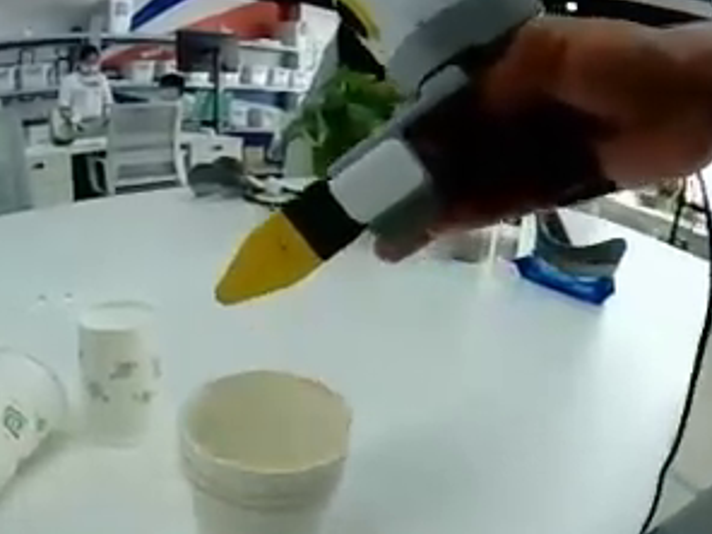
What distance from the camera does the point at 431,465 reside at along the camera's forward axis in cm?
34.1

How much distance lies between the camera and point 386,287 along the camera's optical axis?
0.69 m

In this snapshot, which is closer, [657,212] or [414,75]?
[414,75]

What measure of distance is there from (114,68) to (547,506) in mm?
5293

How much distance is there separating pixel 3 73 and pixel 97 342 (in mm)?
4651

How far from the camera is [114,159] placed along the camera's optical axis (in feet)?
8.67

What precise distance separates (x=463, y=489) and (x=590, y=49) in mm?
278

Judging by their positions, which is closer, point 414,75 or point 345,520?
point 414,75

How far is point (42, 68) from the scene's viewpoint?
3.81 meters

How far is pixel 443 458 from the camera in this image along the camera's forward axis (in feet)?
1.16

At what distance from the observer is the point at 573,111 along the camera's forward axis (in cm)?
19.1

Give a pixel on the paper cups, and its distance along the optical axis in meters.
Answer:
(263, 477), 0.176 meters

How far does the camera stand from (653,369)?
0.57 meters

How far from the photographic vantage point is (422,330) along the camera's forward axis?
1.857 ft

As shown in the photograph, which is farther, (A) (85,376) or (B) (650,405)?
(B) (650,405)

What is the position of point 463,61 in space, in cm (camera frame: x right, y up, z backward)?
(4.5, 8.3, -18.9)

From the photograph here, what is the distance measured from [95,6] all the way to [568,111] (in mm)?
5391

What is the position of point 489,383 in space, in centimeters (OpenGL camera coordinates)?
(13.1, -10.6, -47.0)
